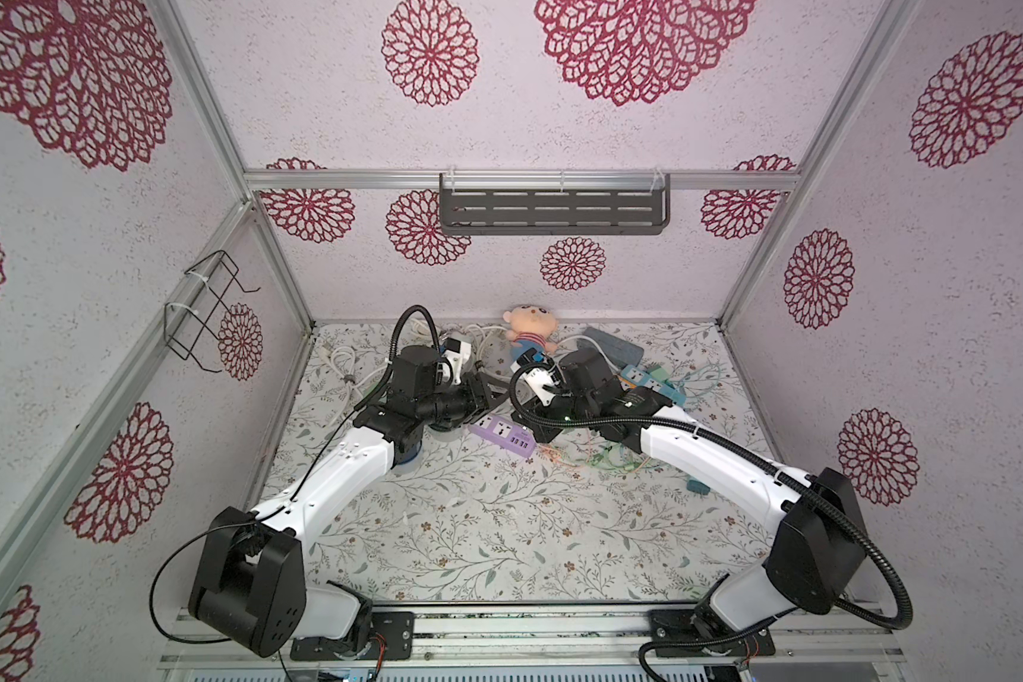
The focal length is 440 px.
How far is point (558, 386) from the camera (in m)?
0.714
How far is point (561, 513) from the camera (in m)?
0.896
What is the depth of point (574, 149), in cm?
91.7
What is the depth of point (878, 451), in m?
0.790
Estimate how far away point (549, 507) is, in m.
0.906
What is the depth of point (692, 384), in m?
1.107
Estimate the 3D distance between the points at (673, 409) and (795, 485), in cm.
16.1
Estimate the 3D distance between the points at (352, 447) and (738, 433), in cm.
87.4
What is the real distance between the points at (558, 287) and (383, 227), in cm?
48.2
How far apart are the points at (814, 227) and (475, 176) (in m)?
0.729
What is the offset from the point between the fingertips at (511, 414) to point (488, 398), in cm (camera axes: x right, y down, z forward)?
-4.1, -3.7, -9.1
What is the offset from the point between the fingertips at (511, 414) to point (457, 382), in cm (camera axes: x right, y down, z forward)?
-9.1, -6.3, -7.8
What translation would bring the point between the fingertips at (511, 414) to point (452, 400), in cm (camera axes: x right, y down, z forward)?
-9.7, -3.5, -10.5
